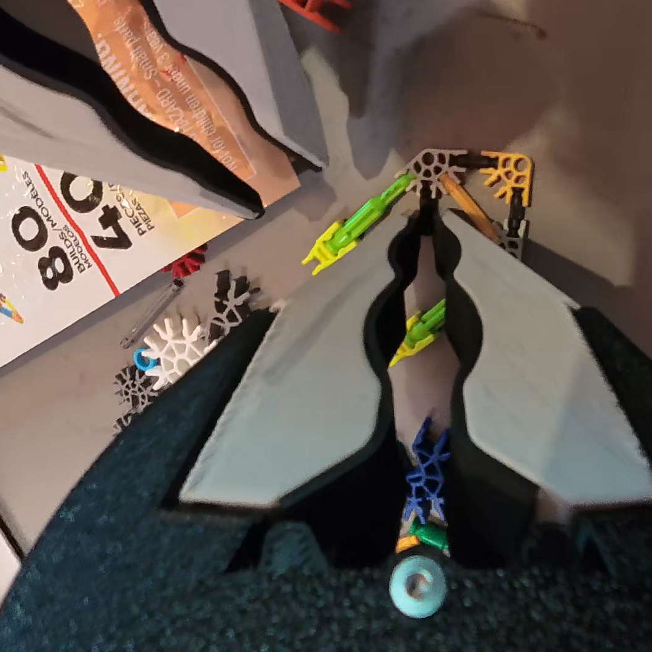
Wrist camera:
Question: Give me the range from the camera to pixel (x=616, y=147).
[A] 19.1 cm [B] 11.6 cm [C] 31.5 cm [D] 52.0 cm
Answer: [B]

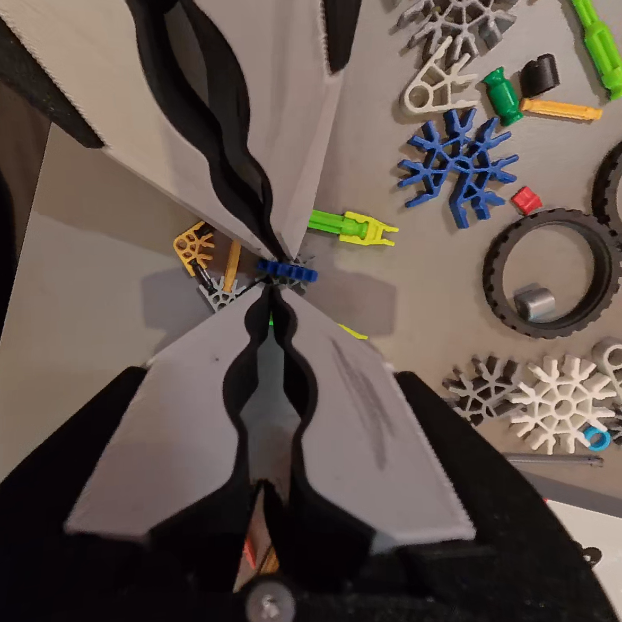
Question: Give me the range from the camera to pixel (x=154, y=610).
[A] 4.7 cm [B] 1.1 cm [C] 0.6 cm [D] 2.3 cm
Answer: [A]

